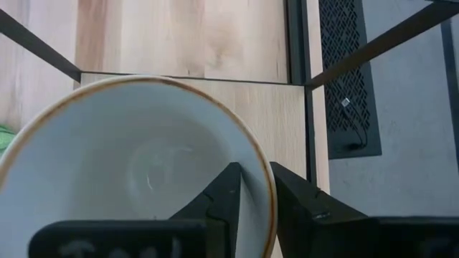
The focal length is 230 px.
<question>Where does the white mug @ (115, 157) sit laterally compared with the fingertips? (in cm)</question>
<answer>7.3 centimeters to the left</answer>
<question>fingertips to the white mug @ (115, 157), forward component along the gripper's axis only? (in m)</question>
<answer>~0.018 meters</answer>
